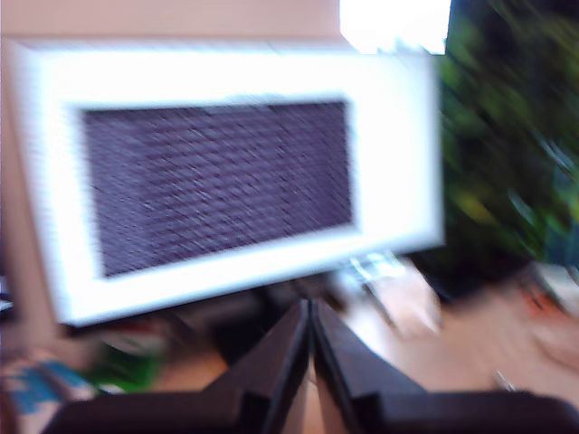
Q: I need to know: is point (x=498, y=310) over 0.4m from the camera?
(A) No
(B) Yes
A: (B) Yes
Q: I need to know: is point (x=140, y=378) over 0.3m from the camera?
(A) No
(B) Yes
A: (B) Yes
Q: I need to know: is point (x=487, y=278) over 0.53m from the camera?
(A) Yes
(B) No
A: (A) Yes
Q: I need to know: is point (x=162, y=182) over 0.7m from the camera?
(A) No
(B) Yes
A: (A) No
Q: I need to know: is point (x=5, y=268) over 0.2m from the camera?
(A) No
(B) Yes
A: (B) Yes
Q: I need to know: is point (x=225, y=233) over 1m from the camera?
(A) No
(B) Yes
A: (A) No
